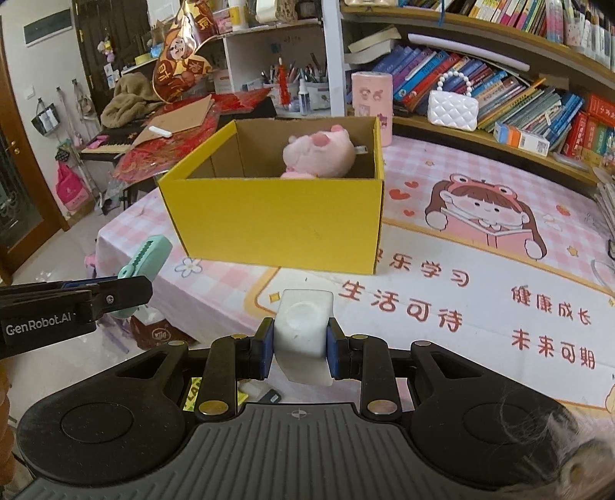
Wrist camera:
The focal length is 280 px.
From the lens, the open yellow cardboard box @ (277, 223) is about 28.8 centimetres away.
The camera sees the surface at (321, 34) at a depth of 78.7 centimetres.
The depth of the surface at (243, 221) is 29.5 centimetres.
